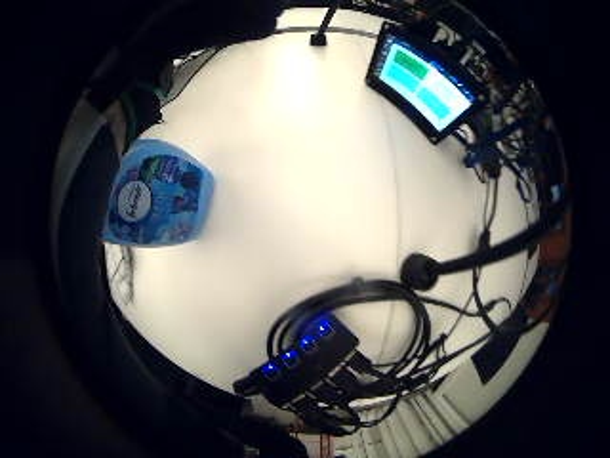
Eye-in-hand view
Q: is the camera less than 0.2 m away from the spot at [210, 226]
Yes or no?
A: Yes.
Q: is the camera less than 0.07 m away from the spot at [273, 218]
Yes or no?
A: No.
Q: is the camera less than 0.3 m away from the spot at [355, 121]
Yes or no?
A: Yes.
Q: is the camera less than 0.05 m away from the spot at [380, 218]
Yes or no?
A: No.
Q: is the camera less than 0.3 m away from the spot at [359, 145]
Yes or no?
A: Yes.
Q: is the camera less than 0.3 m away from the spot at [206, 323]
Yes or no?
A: Yes.
